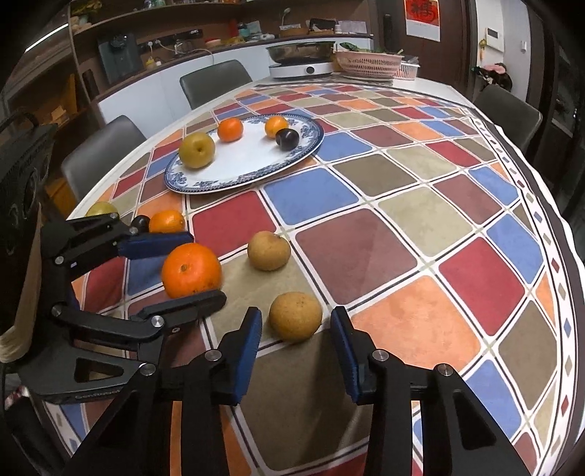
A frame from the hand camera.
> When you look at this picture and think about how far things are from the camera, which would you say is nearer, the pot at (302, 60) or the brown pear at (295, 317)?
brown pear
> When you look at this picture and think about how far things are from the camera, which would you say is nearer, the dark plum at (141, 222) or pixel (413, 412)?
pixel (413, 412)
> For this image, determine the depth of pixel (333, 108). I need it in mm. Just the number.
356
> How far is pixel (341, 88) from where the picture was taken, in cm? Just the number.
47.7
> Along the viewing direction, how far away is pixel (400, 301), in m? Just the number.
0.128
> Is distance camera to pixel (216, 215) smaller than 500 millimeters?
yes
